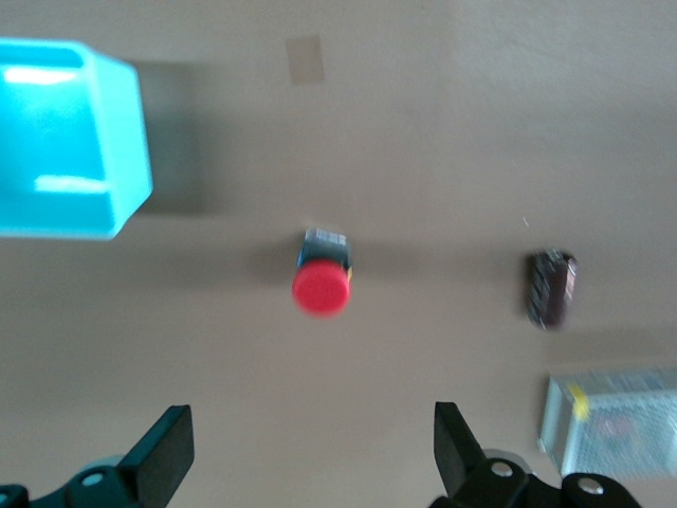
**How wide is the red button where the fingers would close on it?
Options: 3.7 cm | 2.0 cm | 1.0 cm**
3.7 cm

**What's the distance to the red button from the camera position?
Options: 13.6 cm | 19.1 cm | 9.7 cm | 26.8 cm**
26.8 cm

